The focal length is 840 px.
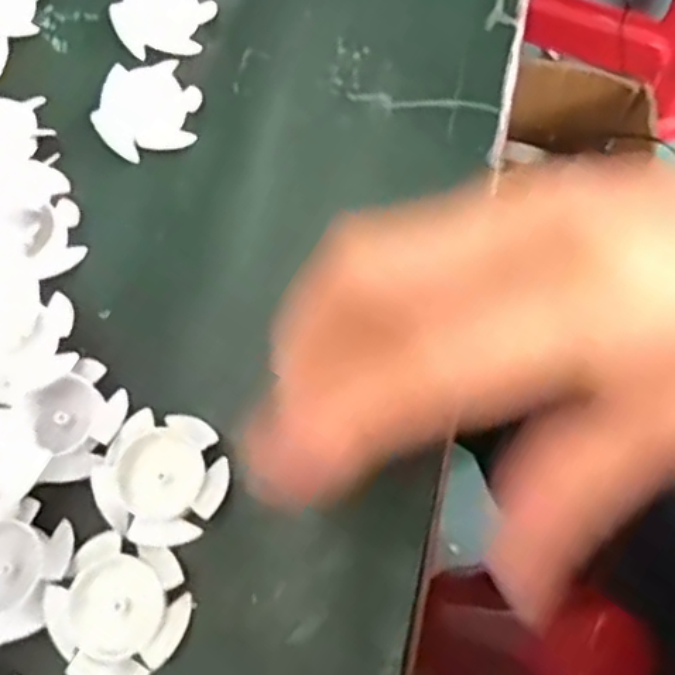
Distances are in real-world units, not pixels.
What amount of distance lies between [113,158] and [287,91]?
0.07 m

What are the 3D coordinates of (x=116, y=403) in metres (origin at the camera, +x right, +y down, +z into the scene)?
(-0.075, 0.021, 0.287)

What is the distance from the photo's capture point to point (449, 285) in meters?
0.18

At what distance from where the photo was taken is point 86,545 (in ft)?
0.88

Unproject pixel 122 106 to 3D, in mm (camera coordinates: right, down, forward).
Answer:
(-84, -91, 315)

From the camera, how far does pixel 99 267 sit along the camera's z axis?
1.007 feet

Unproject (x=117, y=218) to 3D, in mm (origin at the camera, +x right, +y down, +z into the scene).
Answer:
(-84, -47, 314)

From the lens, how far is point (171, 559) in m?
0.26

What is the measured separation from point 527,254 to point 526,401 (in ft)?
0.10

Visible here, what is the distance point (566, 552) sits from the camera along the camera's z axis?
20.3cm

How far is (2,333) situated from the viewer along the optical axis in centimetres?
27.2

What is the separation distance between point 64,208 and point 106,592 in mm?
136

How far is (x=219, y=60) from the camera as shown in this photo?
331 mm

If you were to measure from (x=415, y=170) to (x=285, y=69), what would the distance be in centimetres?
6.8

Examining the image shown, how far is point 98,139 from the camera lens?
0.32m

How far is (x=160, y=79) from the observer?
31.7 centimetres
